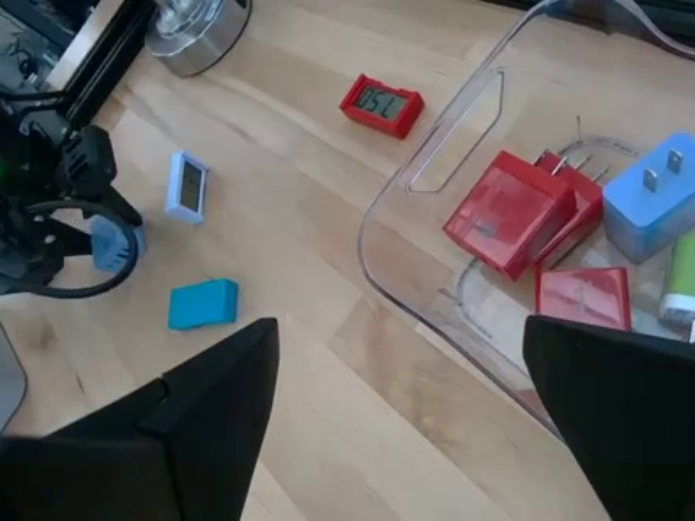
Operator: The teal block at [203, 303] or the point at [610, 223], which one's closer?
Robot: the point at [610, 223]
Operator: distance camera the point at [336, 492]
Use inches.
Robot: 11.8in
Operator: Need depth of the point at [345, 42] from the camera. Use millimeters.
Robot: 425mm
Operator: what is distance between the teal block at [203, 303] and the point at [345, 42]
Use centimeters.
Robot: 26.2cm
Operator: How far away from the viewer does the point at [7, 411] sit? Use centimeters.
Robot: 48.0cm
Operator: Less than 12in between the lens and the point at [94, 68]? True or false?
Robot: false
